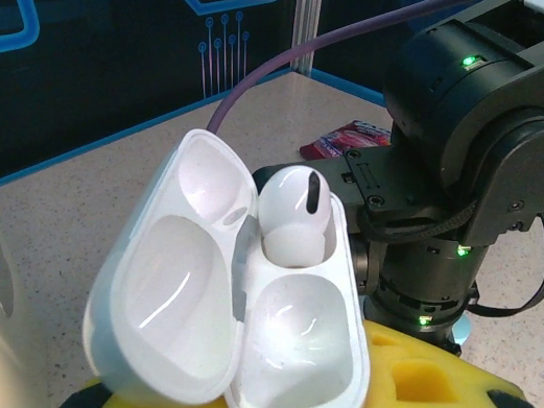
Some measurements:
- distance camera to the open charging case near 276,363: 2.5 in
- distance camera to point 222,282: 2.7 in
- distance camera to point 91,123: 24.3 in
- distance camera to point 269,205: 3.3 in
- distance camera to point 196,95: 29.8 in
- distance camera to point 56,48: 20.9 in
